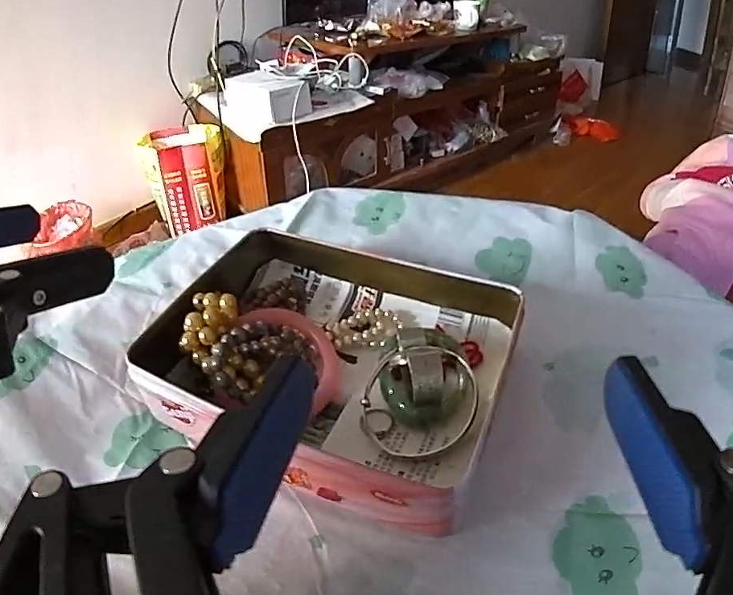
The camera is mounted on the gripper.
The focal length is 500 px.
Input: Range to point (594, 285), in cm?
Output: about 34.6 centimeters
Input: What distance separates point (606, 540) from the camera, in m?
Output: about 0.203 meters
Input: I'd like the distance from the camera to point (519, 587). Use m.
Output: about 0.194 meters
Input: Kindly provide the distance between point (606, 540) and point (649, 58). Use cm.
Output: about 417.5 centimeters
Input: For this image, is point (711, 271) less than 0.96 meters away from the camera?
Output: yes
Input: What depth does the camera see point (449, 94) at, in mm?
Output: about 1504 millimeters
